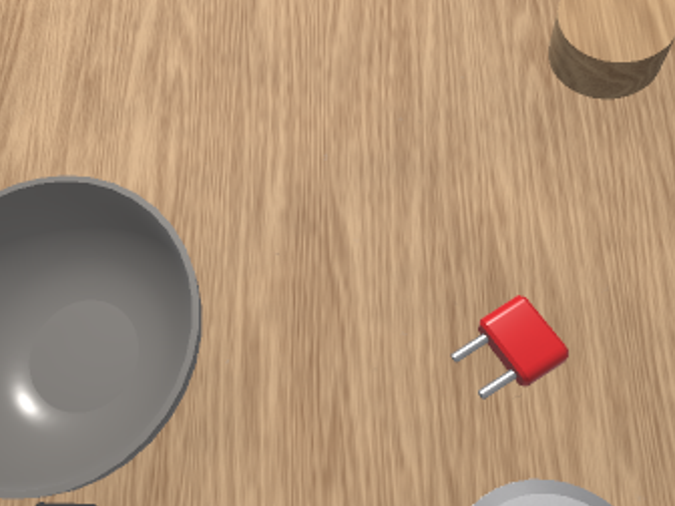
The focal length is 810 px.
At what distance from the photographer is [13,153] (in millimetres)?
431

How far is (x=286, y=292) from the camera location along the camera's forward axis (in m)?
0.39

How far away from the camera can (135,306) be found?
15.20 inches

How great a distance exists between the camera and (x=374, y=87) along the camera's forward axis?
1.395 ft

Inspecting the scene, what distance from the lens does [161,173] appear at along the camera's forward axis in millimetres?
418

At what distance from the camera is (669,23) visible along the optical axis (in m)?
0.39

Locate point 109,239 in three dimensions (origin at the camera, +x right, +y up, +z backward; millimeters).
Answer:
(-111, 6, -383)

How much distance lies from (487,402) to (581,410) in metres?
0.04

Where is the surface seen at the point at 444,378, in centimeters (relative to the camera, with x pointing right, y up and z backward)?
(4.7, -5.5, -36.6)

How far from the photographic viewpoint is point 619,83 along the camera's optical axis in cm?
39.7

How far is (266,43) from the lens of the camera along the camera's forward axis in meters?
0.44
